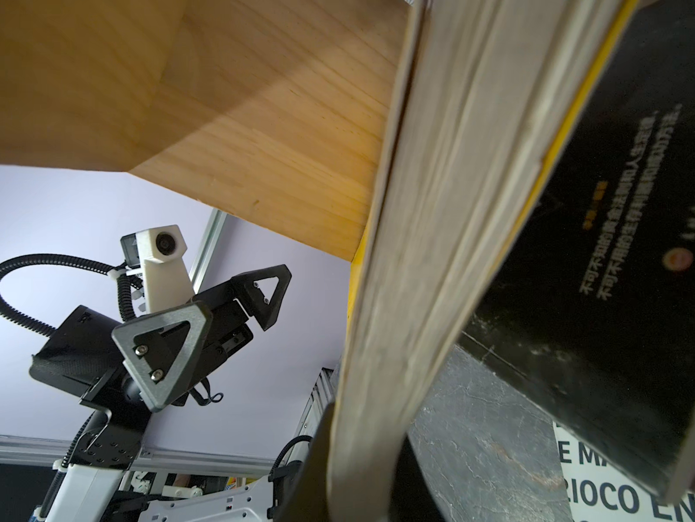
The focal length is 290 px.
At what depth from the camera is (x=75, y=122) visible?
0.14 m

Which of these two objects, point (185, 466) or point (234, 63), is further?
point (185, 466)

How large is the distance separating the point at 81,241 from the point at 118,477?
1.481 feet

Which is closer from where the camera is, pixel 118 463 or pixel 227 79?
pixel 227 79

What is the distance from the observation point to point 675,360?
0.250 feet

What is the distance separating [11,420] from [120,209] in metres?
0.47

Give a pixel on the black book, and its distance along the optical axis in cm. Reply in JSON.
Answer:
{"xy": [640, 227], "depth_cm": 8.9}

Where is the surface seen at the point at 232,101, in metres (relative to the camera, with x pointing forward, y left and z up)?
(0.206, 0.081, 0.106)

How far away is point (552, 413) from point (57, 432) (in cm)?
95.3

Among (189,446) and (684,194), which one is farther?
(189,446)

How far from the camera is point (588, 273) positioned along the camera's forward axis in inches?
3.98

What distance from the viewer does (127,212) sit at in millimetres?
606

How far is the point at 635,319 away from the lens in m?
0.09

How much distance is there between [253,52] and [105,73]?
9.5 cm

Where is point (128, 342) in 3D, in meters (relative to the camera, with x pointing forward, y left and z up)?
(0.224, 0.161, -0.056)

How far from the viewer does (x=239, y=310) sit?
332 mm

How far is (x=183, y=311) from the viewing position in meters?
0.21
